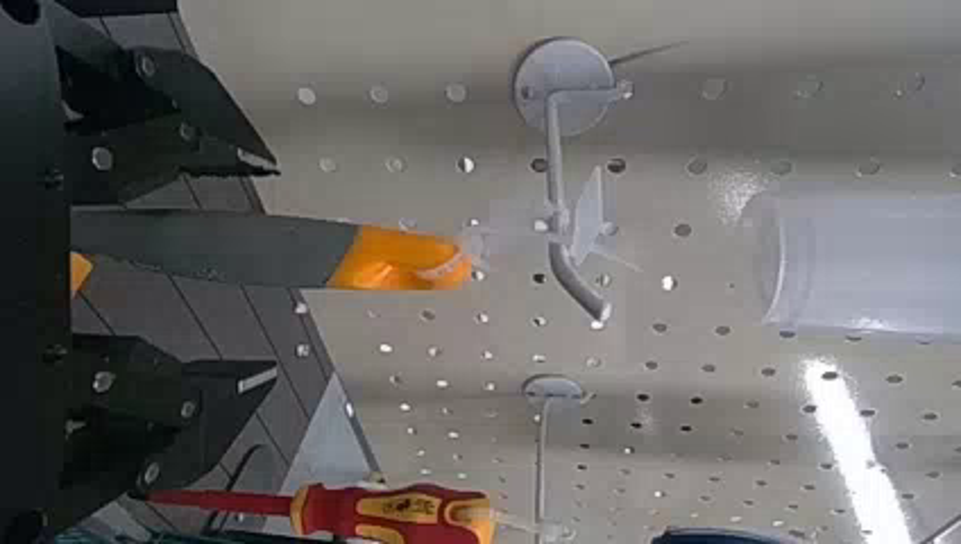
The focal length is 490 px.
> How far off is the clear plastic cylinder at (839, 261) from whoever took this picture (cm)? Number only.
9.3
